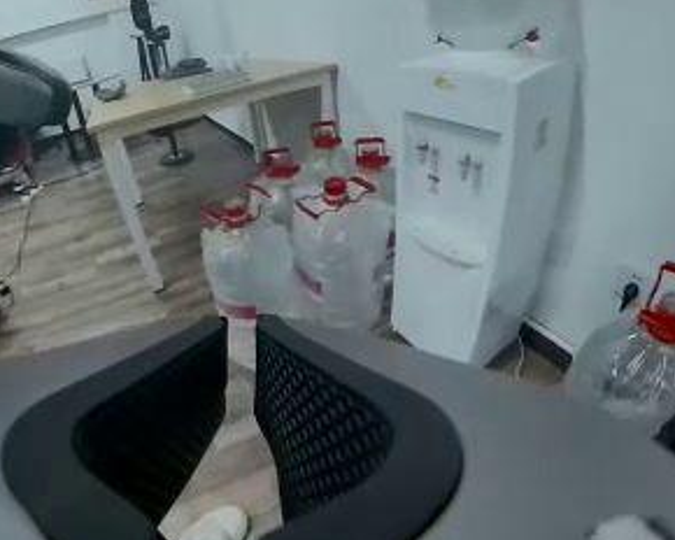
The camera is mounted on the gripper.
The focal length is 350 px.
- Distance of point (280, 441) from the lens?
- 11.1 cm
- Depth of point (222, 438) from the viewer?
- 94.1 cm
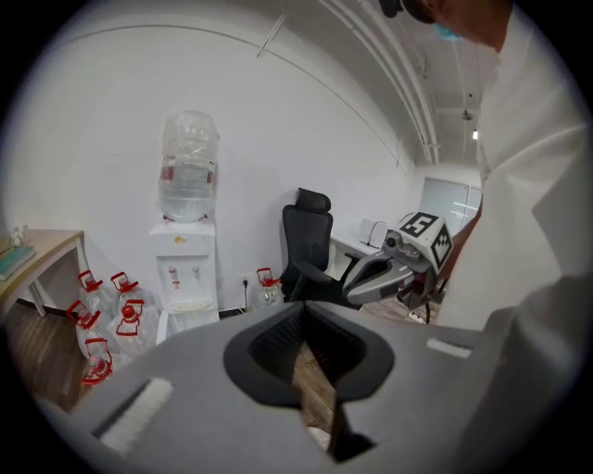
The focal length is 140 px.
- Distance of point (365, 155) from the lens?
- 147.1 cm
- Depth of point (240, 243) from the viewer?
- 95.1 cm
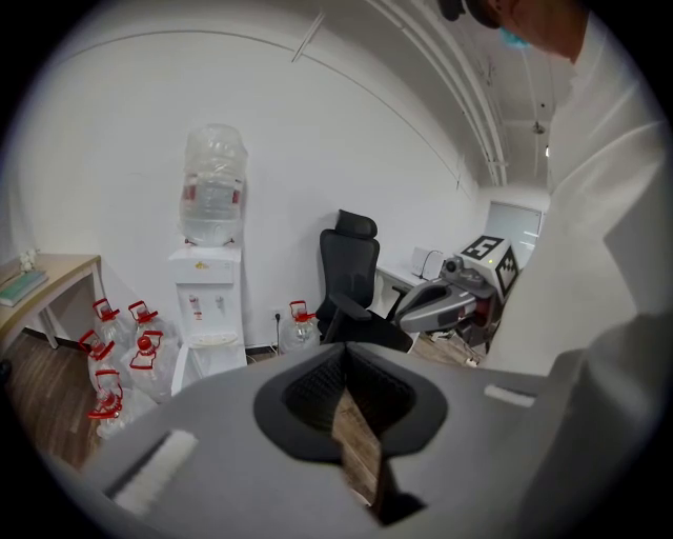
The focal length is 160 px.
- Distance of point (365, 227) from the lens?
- 111.7 cm
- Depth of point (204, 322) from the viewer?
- 58.5 cm
